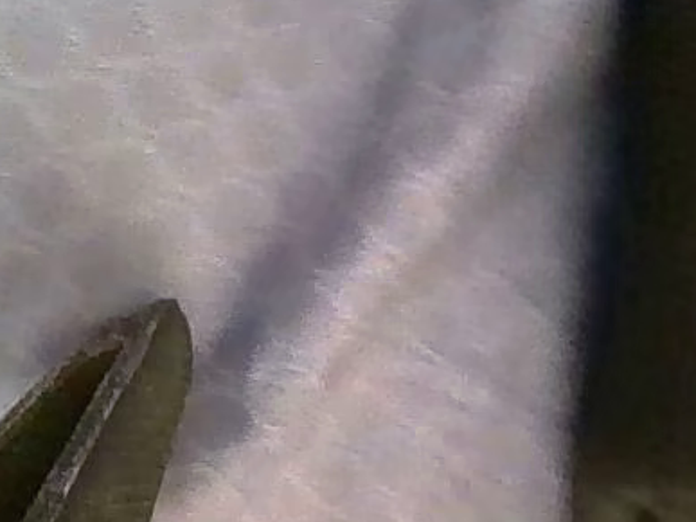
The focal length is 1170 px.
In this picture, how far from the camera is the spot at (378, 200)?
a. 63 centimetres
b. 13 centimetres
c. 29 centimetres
b. 13 centimetres
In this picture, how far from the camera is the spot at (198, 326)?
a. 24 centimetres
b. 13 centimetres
b. 13 centimetres
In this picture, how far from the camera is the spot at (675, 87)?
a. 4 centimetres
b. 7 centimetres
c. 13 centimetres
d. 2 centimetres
c. 13 centimetres
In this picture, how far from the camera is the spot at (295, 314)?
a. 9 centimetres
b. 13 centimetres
b. 13 centimetres
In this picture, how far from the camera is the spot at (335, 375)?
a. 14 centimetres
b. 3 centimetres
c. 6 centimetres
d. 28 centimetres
a. 14 centimetres
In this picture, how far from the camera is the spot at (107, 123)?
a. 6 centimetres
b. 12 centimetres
b. 12 centimetres
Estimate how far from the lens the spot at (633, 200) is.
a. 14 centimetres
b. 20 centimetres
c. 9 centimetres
a. 14 centimetres
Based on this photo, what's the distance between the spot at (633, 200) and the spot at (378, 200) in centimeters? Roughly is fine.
3 centimetres
